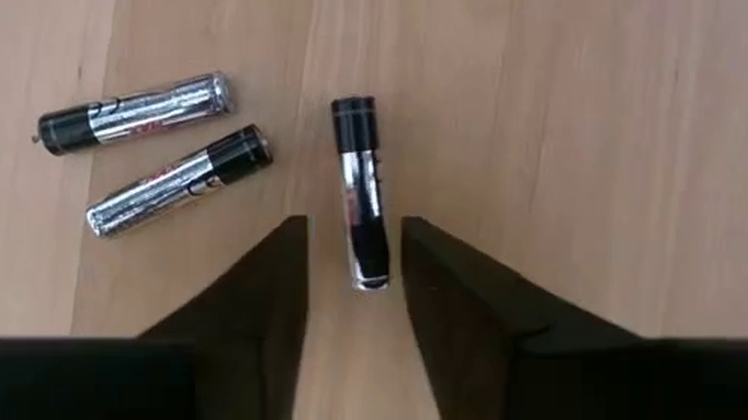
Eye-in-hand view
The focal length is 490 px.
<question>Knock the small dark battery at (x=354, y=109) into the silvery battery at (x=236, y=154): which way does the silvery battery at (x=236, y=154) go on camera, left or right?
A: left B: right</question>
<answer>A</answer>
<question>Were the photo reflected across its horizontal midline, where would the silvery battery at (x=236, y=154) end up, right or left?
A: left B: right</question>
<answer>A</answer>
